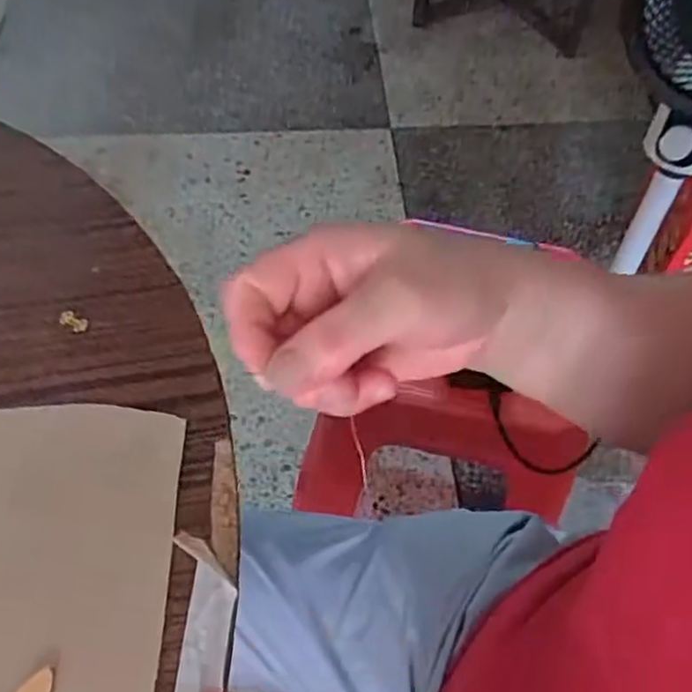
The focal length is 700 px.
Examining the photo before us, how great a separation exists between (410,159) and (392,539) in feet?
4.125

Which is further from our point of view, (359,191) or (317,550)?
(359,191)

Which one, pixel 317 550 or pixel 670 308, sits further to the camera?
pixel 317 550

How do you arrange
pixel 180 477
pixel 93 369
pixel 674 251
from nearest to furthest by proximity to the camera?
pixel 180 477, pixel 93 369, pixel 674 251

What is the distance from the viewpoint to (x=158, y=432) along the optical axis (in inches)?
15.36

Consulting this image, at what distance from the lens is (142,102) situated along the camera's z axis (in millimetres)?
1639

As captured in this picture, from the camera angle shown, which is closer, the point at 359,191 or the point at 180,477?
the point at 180,477

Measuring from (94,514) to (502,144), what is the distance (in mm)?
1565

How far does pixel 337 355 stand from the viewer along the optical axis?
0.256 metres

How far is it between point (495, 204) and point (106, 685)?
1370mm

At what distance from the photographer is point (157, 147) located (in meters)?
1.554

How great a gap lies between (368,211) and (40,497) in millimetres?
1276

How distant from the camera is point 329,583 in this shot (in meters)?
0.531

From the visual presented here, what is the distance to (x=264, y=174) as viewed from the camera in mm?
1552

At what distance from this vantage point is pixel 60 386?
40.5 cm

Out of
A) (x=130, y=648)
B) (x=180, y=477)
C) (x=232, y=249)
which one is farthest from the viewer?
(x=232, y=249)

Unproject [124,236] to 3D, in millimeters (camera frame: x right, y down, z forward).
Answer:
(-152, -71, 481)

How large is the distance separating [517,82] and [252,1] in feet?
2.018

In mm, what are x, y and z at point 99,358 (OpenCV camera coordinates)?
(-150, 10, 420)

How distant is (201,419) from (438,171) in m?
1.327

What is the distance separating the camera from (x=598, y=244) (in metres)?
1.499

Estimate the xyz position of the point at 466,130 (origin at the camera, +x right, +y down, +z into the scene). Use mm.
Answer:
(268, -472, 1632)

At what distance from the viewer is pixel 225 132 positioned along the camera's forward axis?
167.2 cm
